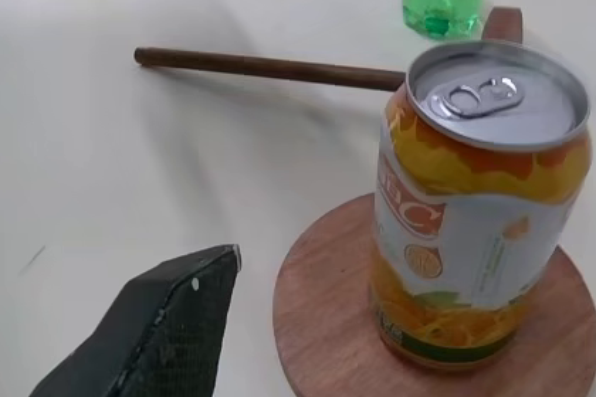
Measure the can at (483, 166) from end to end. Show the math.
Actual size ~ 11.8 cm
Edges: (465, 368), (495, 43)
Size in pixels = sqrt((495 - 465)**2 + (368 - 43)**2) = 326 px
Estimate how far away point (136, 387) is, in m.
0.062
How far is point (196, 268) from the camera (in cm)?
8.4
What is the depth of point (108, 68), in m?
0.374
